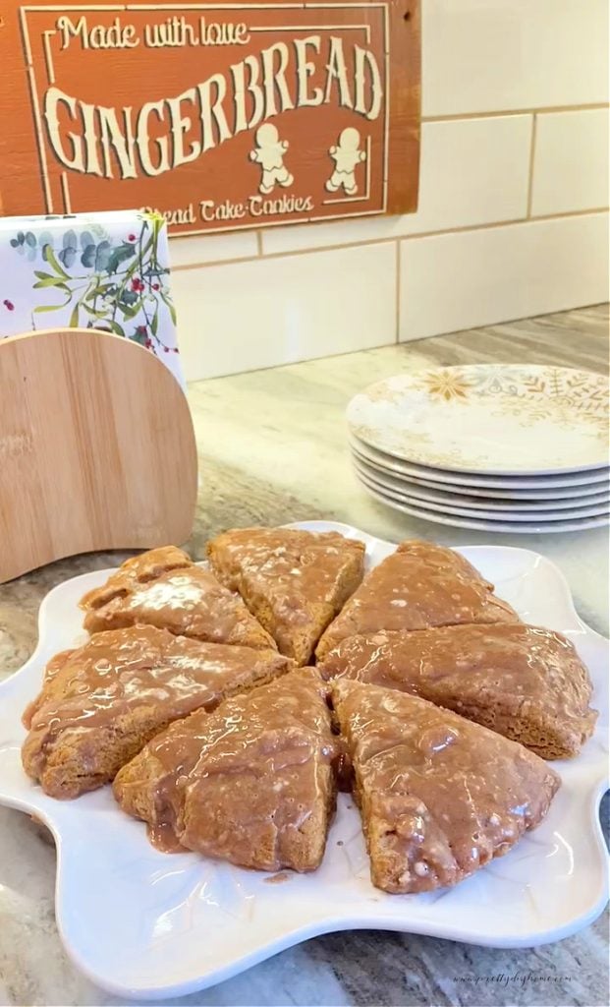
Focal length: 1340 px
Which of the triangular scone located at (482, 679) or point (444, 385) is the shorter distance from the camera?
The triangular scone located at (482, 679).
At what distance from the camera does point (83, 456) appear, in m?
0.622 meters.
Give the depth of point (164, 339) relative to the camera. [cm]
64.4 centimeters.
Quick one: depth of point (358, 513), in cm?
67.7 centimeters.
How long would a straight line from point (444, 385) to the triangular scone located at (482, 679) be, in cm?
24.4 centimeters.
